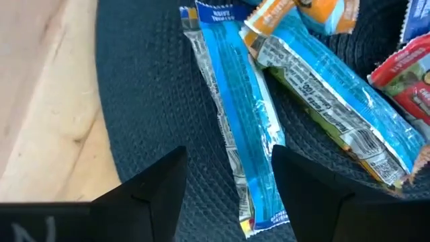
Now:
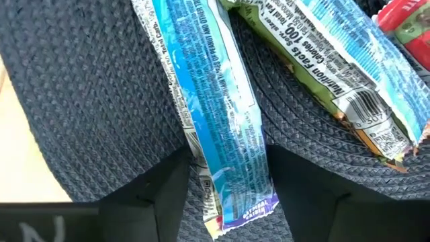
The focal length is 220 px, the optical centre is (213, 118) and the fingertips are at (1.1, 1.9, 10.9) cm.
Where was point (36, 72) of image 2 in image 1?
[120, 107]
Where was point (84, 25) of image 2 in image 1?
[157, 75]
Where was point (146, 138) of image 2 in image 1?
[196, 152]
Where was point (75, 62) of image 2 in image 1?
[147, 100]
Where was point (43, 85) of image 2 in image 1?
[123, 115]
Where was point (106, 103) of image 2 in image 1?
[166, 131]
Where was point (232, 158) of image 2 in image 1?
[263, 170]
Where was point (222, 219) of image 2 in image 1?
[253, 220]
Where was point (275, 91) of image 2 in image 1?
[294, 127]
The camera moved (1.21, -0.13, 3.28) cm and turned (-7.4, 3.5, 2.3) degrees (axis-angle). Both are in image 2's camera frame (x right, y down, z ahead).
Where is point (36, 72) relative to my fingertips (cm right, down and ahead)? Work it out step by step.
Match in image 1: (120, 107)
Lens distortion: small
Corrected for the turn = (120, 107) rotated by (7.4, -3.5, -2.3) degrees = (101, 82)
Parallax in x = 101 - 36 = 65 px
Pixels from centre = 101 - 213 = -112 px
Depth = (focal length × move right - pixels from centre × move ahead) / parallax = (220 × 1.21 - (-112) × 3.28) / 65 = (266.2 - (-367.36)) / 65 = 633.56 / 65 = 9.7 cm
Right of the camera ≈ -8.0 cm
Down from the camera ≈ -2.1 cm
From the fingertips = (right, down, depth) - fingertips = (-8.0, -2.1, 9.7) - (1.1, 1.9, 10.9) = (-9.1, -4.0, -1.2) cm
Is that point where the fingertips would close? no
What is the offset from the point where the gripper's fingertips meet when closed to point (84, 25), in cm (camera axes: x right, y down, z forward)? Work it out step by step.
Match in image 1: (157, 75)
Lens distortion: small
Corrected for the turn = (157, 75) rotated by (7.4, -3.5, -2.3) degrees = (138, 46)
Parallax in x = 138 - 84 = 54 px
Pixels from centre = 138 - 213 = -75 px
Depth = (focal length × move right - pixels from centre × move ahead) / parallax = (220 × 1.21 - (-75) × 3.28) / 54 = (266.2 - (-246)) / 54 = 512.2 / 54 = 9.5 cm
Right of the camera = (x - centre x) × depth / focal length = (84 - 213) × 9.5 / 220 = -5.6 cm
Down from the camera = (y - centre y) × depth / focal length = (25 - 118) × 9.5 / 220 = -4.0 cm
From the fingertips = (right, down, depth) - fingertips = (-5.6, -4.0, 9.5) - (1.1, 1.9, 10.9) = (-6.7, -5.9, -1.4) cm
Is that point where the fingertips would close? no
